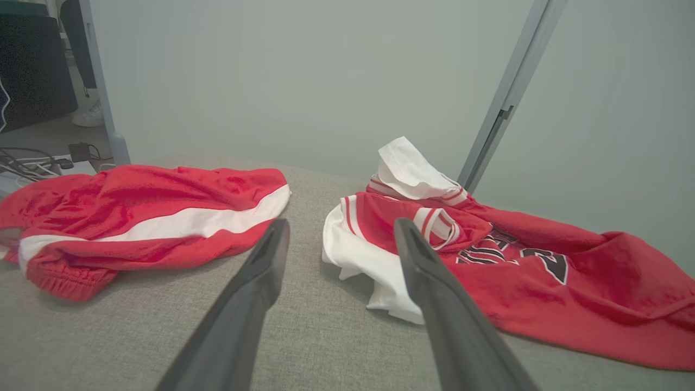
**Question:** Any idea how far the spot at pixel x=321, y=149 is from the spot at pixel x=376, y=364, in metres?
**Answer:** About 0.559 metres.

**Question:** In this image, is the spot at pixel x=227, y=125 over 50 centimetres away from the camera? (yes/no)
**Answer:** Yes.

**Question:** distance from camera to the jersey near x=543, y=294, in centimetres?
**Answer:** About 23.4 centimetres.

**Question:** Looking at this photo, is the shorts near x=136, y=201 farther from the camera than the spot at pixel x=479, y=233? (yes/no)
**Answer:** No.

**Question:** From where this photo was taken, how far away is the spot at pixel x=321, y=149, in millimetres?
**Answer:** About 685 millimetres.

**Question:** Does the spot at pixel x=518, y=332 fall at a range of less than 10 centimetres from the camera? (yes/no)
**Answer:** No.

